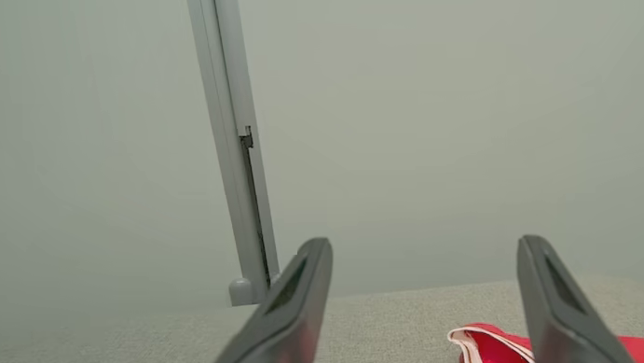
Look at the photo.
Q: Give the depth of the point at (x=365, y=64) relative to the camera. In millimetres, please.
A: 739 mm.
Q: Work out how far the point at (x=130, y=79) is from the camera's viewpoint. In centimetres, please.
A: 77.7 cm.
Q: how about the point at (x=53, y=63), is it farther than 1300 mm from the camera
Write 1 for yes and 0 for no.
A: 0
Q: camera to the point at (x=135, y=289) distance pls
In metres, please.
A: 0.879 m.
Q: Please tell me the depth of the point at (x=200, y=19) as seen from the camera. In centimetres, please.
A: 74.5 cm.
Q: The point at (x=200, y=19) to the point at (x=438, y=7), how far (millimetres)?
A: 356 mm.
